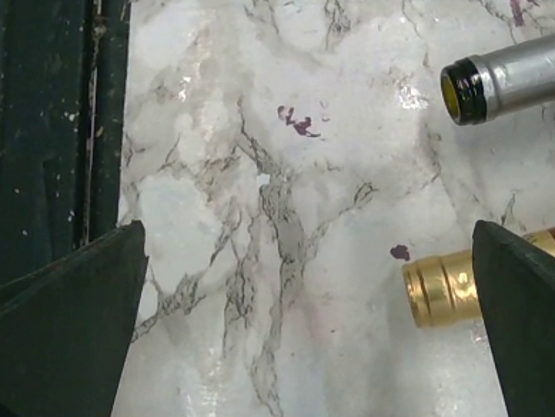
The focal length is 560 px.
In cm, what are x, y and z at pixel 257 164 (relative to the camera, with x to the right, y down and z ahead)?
(-1.0, -2.2, 28.2)

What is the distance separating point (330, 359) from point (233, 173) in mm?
101

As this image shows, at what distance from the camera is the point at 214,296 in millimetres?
277

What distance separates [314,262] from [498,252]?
0.510ft

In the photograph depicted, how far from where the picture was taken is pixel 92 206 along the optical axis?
29.4 centimetres

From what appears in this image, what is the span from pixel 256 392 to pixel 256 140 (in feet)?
0.394

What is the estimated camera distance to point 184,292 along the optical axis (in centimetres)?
27.9

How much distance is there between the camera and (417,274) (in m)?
0.227

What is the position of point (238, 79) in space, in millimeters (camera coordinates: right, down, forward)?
(-20, -67, 289)

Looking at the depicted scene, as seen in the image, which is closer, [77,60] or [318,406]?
[318,406]

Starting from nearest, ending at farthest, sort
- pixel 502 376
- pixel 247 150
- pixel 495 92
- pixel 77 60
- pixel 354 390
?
pixel 502 376, pixel 495 92, pixel 354 390, pixel 247 150, pixel 77 60

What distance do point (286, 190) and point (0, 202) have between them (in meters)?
0.146

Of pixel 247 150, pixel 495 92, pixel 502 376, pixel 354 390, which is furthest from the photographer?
pixel 247 150

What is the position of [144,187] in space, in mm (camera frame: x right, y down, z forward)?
(-66, -11, 288)

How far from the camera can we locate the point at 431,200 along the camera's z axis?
10.61 inches

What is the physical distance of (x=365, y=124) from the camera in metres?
0.278

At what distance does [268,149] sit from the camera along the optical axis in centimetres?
28.3

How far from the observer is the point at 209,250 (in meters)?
0.280

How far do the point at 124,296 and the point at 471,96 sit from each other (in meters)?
0.156

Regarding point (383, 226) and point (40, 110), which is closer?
point (383, 226)

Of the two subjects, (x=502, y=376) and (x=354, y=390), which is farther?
(x=354, y=390)

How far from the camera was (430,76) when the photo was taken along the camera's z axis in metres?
0.277

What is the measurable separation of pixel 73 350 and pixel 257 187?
174 millimetres
